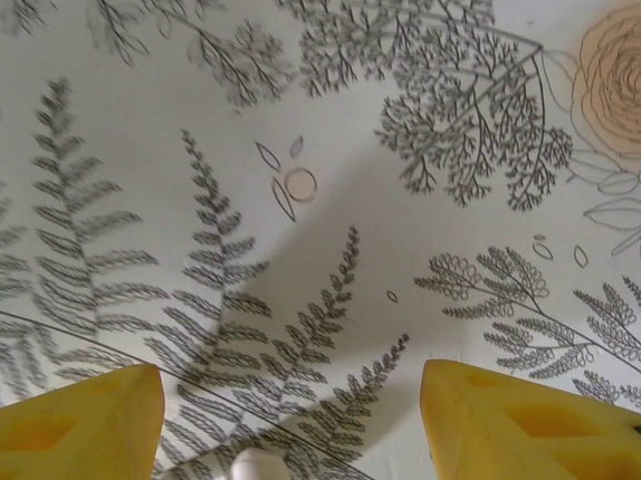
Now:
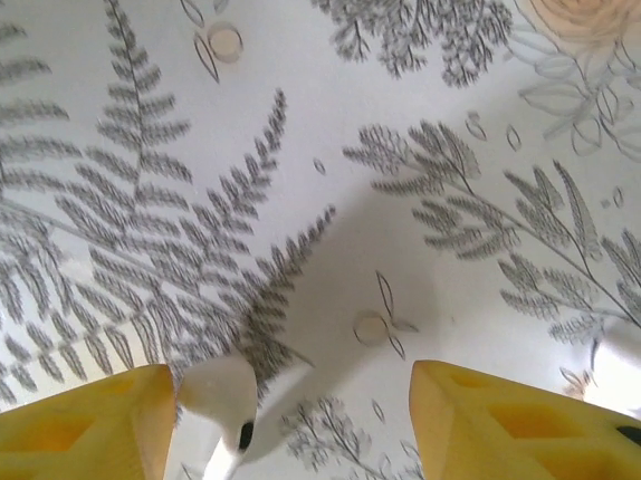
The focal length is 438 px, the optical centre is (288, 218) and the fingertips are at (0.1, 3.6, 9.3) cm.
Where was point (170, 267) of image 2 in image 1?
[251, 398]
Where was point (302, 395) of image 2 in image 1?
out of view
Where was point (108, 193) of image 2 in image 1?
[193, 331]
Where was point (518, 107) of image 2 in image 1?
[584, 226]
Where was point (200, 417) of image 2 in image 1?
out of view
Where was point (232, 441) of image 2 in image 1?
out of view
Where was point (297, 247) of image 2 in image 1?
[372, 374]
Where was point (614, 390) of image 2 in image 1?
out of view
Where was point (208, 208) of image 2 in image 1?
[286, 340]
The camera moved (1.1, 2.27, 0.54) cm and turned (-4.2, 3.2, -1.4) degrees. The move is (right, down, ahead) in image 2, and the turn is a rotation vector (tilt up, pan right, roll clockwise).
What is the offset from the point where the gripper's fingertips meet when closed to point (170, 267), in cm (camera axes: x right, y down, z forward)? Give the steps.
Match in image 1: (251, 398)
Lens distortion: small
Corrected for the turn = (251, 398) rotated by (4.2, -3.2, 1.4) degrees = (224, 361)
Parallax in y = 361 - 267 = 94 px
Pixels from centre = 361 - 218 = 143 px
Depth = (focal length * move down - pixels from centre * move ahead) / parallax = (438 * 2.27 - 143 * 0.54) / 94 = (994.26 - 77.22) / 94 = 917.04 / 94 = 9.8 cm
Right of the camera = (x - centre x) * depth / focal length = (170 - 288) * 9.8 / 438 = -2.6 cm
Down from the camera = (y - centre y) * depth / focal length = (267 - 218) * 9.8 / 438 = 1.1 cm
Offset = (right, down, depth) - fingertips = (-2.6, 1.1, 9.8) - (0.1, 3.6, 9.3) = (-2.7, -2.5, 0.5) cm
Between the fingers? no
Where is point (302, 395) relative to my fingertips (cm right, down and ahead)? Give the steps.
Match in image 1: out of view, so can't triangulate
Estimated depth: about 10.4 cm
Right of the camera = (x - centre x) * depth / focal length = (302 - 288) * 10.4 / 438 = 0.3 cm
Down from the camera = (y - centre y) * depth / focal length = (395 - 218) * 10.4 / 438 = 4.2 cm
Offset = (right, down, depth) - fingertips = (0.3, 4.2, 10.4) - (0.1, 3.6, 9.3) = (0.2, 0.6, 1.1) cm
Between the fingers? maybe
